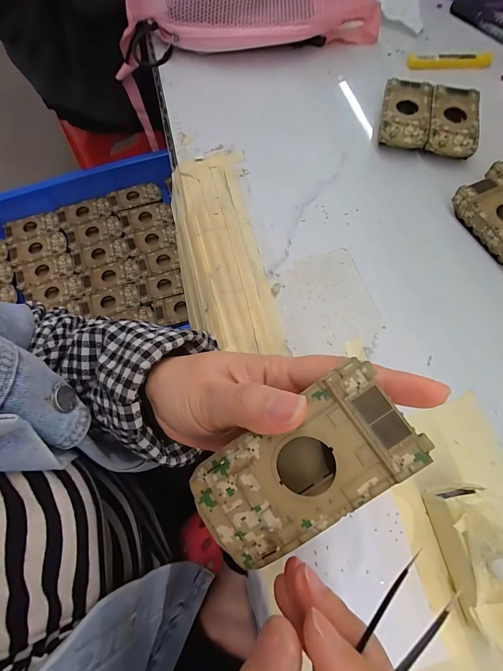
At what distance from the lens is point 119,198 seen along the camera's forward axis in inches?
24.19

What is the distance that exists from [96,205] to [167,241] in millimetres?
162

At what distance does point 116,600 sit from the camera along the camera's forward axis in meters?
0.194

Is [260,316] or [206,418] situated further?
[260,316]

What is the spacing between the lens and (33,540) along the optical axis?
16.5cm

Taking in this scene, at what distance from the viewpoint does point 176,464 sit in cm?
21.2

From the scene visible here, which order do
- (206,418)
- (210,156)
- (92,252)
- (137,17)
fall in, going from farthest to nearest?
(92,252) → (137,17) → (210,156) → (206,418)

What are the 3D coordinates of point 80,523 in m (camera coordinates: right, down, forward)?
(-0.103, 0.113, 0.191)

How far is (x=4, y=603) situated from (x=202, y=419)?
0.122 m

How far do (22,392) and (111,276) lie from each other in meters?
0.440

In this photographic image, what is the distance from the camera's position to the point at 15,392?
0.167 metres

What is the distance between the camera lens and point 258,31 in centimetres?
39.3

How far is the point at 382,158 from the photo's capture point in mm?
354

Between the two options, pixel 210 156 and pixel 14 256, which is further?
pixel 14 256

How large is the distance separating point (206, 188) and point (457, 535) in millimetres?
363

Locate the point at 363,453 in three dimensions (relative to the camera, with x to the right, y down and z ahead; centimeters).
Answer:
(4.6, 4.8, 13.0)

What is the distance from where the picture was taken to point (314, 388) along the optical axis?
136 mm

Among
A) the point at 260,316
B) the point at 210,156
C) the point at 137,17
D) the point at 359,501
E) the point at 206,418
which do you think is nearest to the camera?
the point at 359,501

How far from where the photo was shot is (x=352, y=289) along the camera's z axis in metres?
0.297

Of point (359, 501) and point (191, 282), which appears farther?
point (191, 282)

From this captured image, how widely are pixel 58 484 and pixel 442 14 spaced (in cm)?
72.6

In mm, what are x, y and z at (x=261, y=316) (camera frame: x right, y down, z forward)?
(9, -17, 284)

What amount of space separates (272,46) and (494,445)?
20.14 inches
